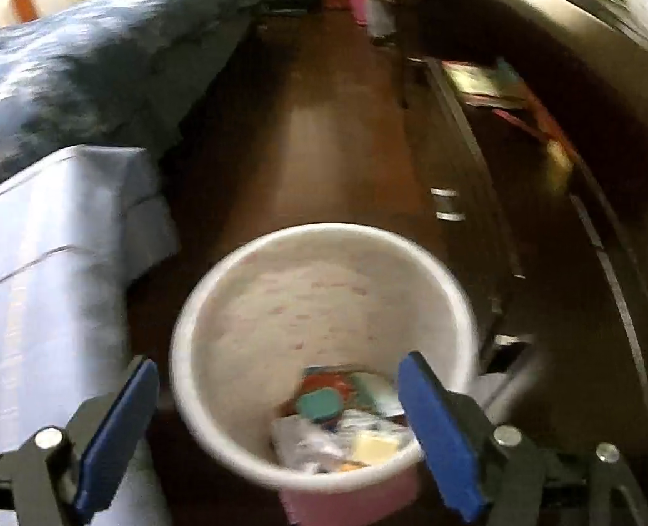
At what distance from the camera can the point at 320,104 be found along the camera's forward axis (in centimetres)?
136.6

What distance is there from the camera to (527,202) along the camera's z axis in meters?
0.427

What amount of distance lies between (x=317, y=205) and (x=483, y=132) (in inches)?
21.31

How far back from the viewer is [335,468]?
39.0 cm

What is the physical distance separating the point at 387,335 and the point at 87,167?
0.382m

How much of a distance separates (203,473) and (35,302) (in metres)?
0.486

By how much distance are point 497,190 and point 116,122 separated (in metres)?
0.681

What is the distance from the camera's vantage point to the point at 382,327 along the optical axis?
0.413m

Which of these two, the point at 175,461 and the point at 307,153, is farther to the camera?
the point at 307,153

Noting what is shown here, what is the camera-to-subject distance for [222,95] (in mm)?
1520

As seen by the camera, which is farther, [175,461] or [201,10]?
[201,10]

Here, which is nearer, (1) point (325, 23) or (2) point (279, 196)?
(2) point (279, 196)

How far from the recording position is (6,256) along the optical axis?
0.794 ft

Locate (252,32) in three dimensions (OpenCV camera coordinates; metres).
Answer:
(-0.346, -1.221, 1.739)

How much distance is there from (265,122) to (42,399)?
4.255ft

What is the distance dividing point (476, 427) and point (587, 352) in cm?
19.7

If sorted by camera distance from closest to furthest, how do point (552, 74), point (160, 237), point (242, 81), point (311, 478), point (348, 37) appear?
point (311, 478), point (552, 74), point (160, 237), point (242, 81), point (348, 37)

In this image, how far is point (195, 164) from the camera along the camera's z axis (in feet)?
3.860

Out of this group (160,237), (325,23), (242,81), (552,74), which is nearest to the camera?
(552,74)

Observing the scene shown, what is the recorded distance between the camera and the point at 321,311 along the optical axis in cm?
41.7

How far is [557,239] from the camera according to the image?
262 millimetres

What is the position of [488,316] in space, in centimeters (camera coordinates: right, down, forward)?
(20.6, 6.6, 44.4)

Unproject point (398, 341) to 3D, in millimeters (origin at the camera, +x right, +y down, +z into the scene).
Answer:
(82, 84, 404)
